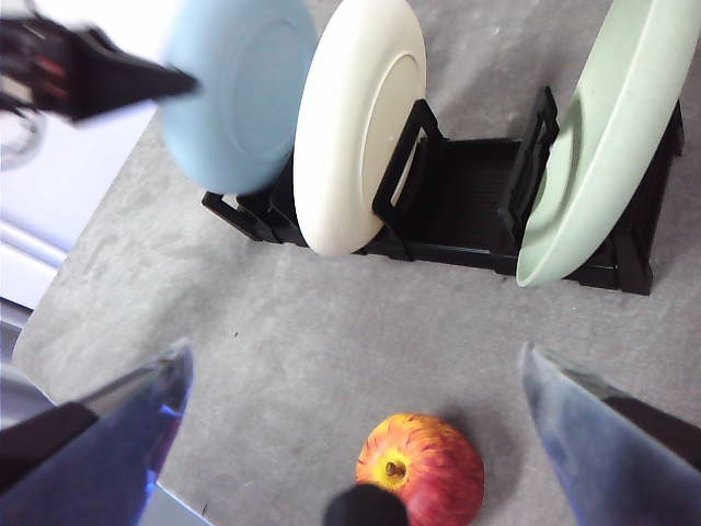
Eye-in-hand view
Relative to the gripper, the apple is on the right.
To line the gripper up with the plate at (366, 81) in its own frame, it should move 5 millimetres to the right and 66 millimetres up.
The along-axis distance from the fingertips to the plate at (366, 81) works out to 204 millimetres.
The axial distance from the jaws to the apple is 105 millimetres.
